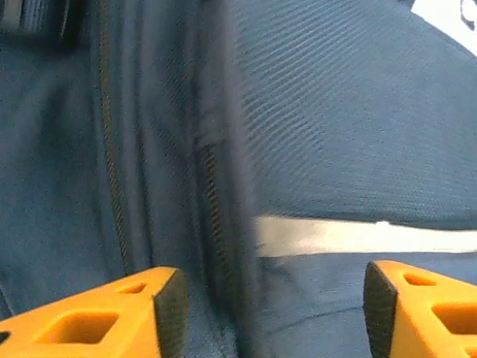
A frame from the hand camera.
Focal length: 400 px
<question>do i go right to grab the bag near x=120, y=142?</question>
<answer>Nope.</answer>
<question>If I want the jaws centered on the bag near x=120, y=142 vertically in the wrist view, how far up or down do I go? Round it.</question>
<answer>2 cm up.</answer>
